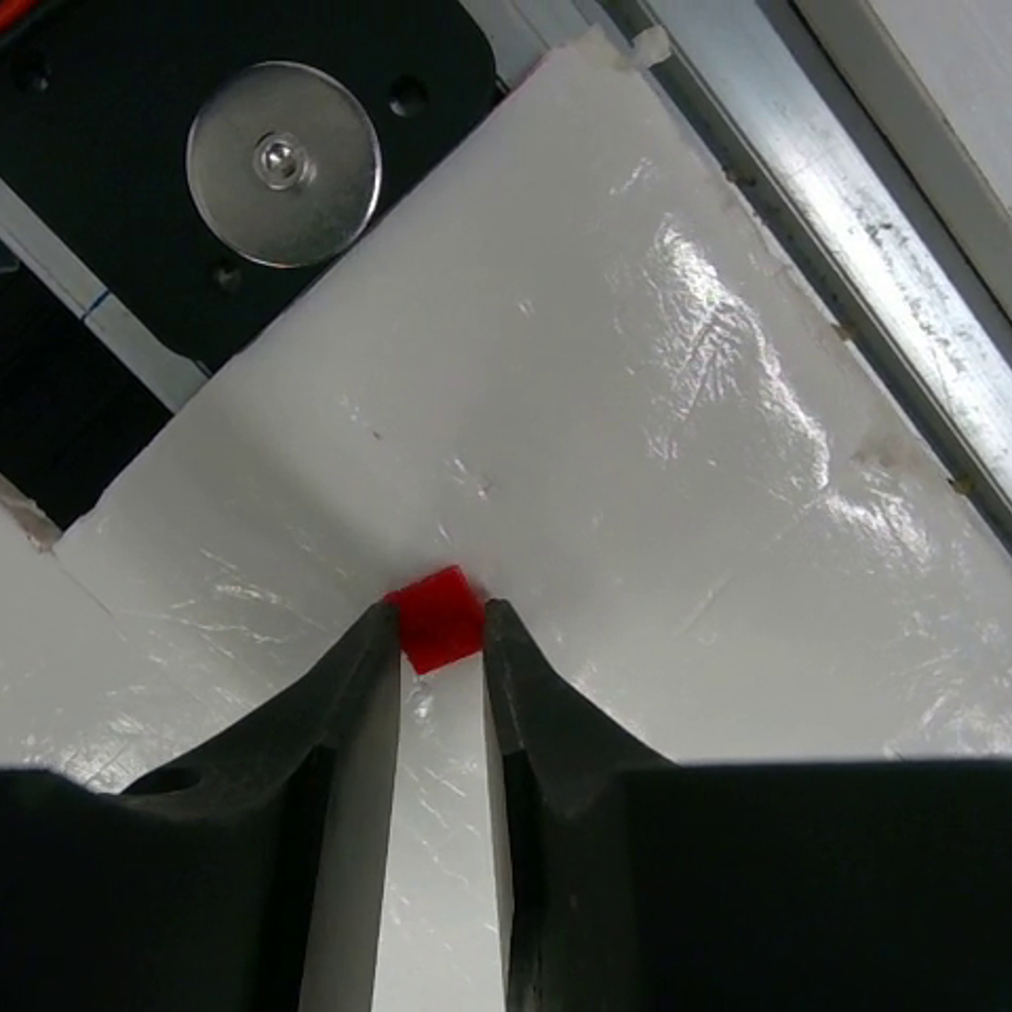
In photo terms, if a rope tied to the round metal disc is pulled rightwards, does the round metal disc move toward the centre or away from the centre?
toward the centre
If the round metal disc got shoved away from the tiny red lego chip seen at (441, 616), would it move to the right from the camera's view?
no
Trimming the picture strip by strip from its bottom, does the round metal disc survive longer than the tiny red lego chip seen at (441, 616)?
yes
